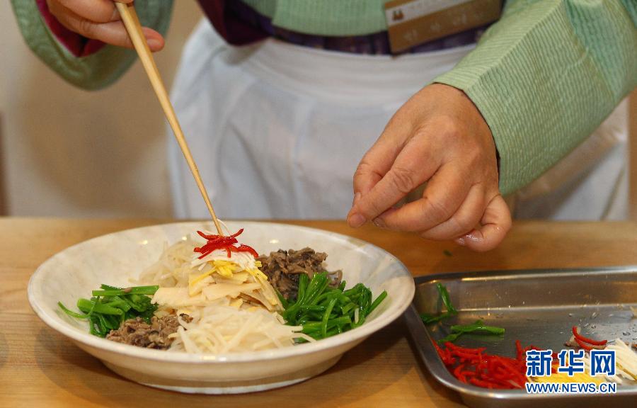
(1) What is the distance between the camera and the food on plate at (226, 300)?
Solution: 81.3 cm
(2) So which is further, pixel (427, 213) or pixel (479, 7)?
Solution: Pixel (479, 7)
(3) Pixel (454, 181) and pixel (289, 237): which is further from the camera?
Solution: Pixel (289, 237)
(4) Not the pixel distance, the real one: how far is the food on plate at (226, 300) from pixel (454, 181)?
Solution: 19.4 cm
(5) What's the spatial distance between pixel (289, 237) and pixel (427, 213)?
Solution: 18.3 cm
